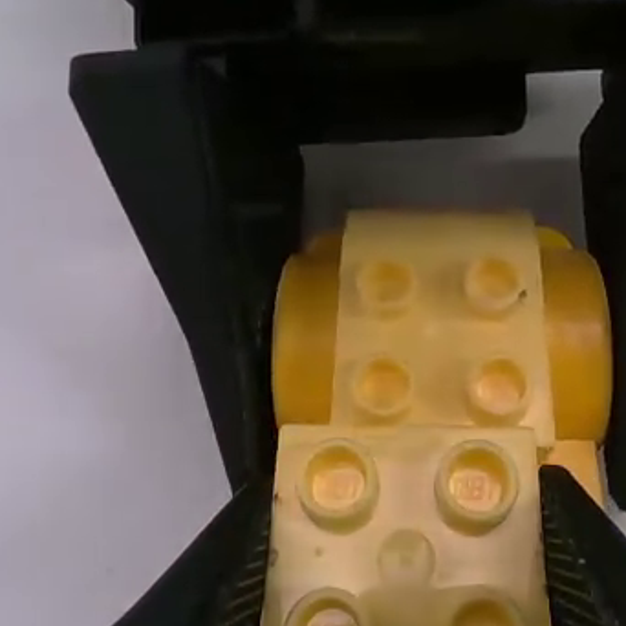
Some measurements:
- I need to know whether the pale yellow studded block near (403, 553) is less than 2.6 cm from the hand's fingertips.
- Yes.
